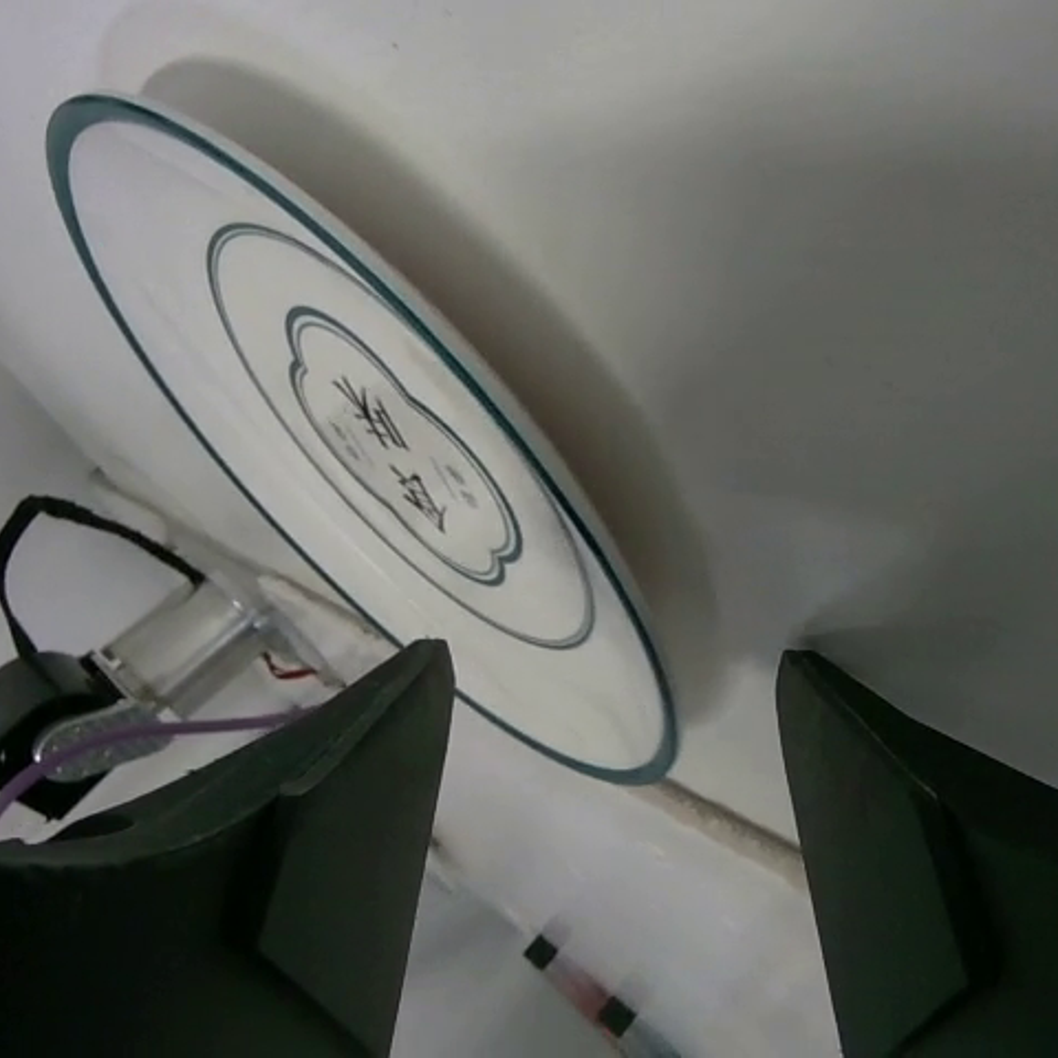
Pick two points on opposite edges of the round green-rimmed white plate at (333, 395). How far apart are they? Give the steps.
Physical size ≈ 16.7 cm
Opposite edges: (54, 119), (676, 741)
Apparent size = sqrt((676 - 54)^2 + (741 - 119)^2) = 880 px
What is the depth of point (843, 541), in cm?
11.6
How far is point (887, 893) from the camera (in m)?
0.09
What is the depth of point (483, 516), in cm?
18.3
